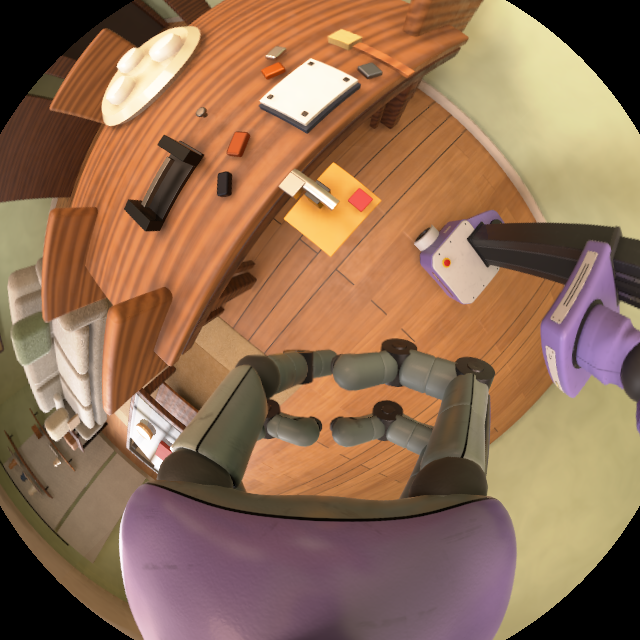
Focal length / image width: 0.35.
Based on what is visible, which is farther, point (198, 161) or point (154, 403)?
point (154, 403)

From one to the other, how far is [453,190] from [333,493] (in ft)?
9.522

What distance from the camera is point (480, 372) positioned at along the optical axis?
0.215ft

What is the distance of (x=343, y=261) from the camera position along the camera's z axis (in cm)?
117.0

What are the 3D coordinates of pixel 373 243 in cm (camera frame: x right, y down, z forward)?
(28.6, -40.9, 112.3)

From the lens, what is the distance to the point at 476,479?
29 millimetres

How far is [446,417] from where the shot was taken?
0.051 meters

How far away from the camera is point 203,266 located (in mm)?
458

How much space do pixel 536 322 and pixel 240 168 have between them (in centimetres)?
203.2

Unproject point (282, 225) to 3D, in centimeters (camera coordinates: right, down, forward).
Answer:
(-20.4, -51.5, 112.9)

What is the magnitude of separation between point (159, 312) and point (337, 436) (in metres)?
0.559

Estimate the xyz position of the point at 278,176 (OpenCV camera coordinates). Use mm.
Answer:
(-84, -292, 384)

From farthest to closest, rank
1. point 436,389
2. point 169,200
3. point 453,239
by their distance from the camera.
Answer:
1. point 453,239
2. point 169,200
3. point 436,389

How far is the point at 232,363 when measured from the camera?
4.710ft

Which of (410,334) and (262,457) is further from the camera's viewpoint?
(262,457)

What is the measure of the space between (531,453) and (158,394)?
331.6 centimetres

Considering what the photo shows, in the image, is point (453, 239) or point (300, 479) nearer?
point (453, 239)

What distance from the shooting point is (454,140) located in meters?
0.847

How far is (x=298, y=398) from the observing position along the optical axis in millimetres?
1496

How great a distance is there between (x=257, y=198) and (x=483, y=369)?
47.0 centimetres

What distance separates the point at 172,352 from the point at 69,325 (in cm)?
127.5

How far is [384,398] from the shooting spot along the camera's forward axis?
1.441m

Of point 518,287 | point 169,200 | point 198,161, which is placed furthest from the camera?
point 518,287
